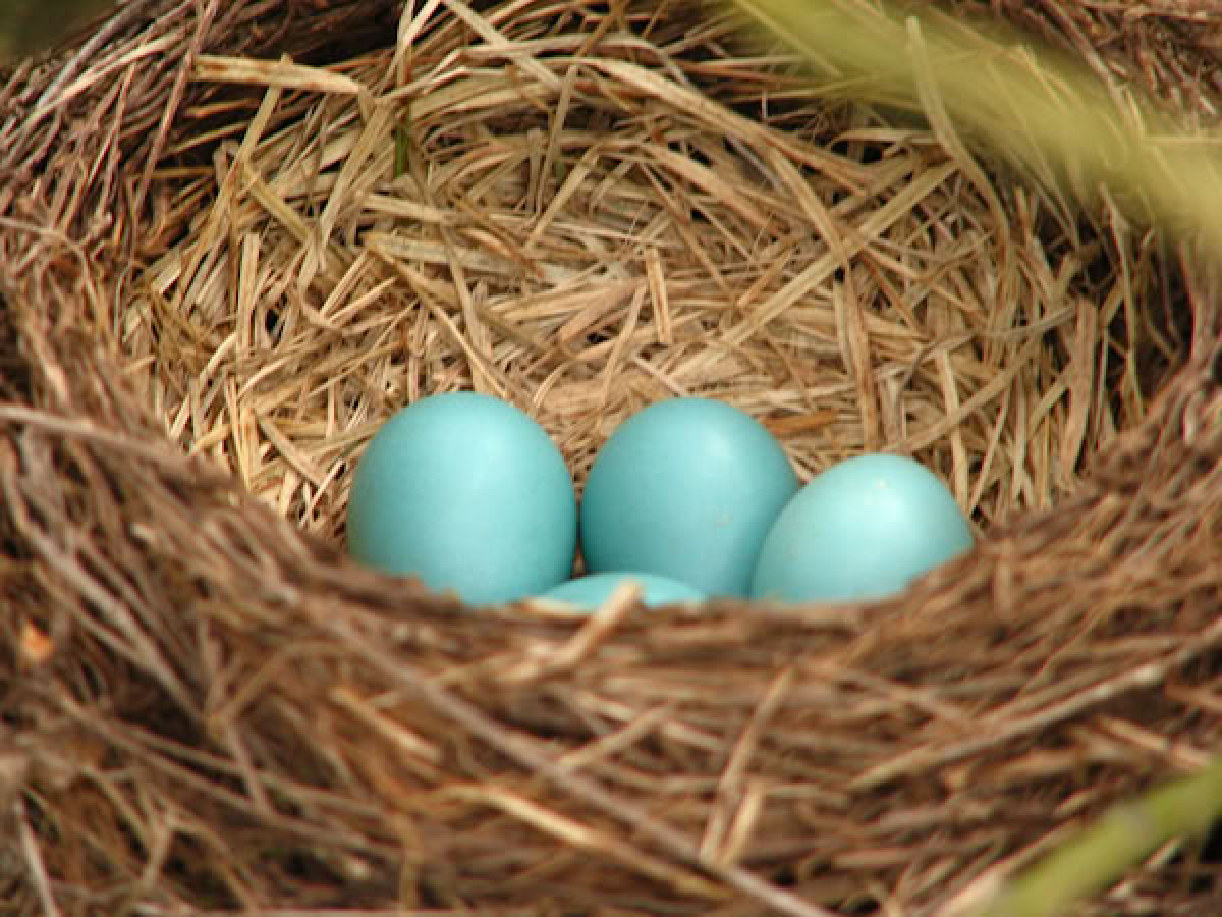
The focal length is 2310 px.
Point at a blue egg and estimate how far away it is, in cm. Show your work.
Position in the image: (465, 500)
Edge pixels: (361, 463), (575, 541)
Size in pixels = sqrt((575 - 361)^2 + (541 - 463)^2) = 228 px
Physical size ≈ 2.1 cm
Distance = focal length * physical size / size in pixels = 2310 * 2.1 / 228 = 21.3 cm
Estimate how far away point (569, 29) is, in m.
0.24
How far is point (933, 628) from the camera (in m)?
0.17
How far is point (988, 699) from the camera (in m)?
0.17
